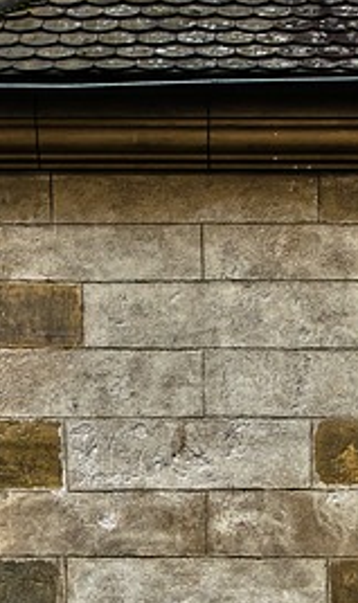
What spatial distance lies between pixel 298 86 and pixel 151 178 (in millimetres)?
792

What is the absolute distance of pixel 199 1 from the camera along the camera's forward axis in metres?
5.54

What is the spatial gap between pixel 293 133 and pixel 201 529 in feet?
5.77

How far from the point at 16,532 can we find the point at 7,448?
0.37m

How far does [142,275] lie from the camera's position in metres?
5.29

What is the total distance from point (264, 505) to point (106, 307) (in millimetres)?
1110

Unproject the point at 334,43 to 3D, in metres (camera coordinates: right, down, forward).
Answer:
(0.67, -1.12, 5.18)

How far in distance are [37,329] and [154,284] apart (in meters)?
0.55

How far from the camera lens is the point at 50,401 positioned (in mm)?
5266

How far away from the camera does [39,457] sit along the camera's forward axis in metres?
5.26

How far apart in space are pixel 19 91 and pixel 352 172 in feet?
4.85

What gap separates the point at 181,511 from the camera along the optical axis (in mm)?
5213

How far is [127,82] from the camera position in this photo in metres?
5.05

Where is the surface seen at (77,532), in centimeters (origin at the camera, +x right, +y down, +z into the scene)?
(-44, 101, 523)

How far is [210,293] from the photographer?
5.27 meters

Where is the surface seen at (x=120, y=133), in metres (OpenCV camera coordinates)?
(-0.25, -0.72, 5.13)

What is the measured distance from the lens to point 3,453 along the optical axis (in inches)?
207

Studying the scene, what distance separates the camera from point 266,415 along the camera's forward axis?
5215mm
